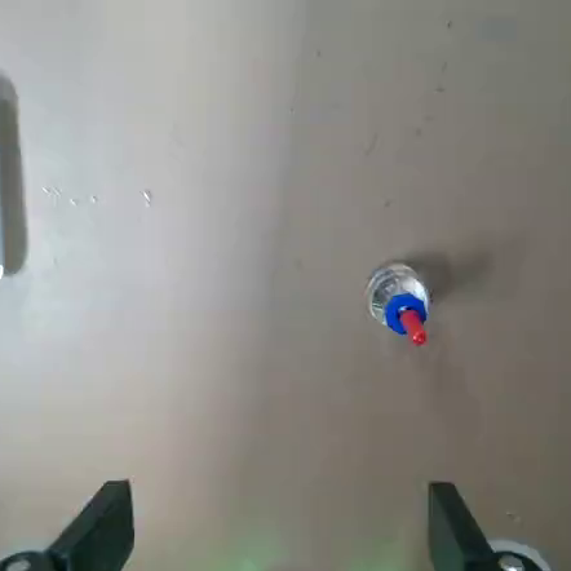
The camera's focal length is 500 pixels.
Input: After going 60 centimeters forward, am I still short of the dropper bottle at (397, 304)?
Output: no
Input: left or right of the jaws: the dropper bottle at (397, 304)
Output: right
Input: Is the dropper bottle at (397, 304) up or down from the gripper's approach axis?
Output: up
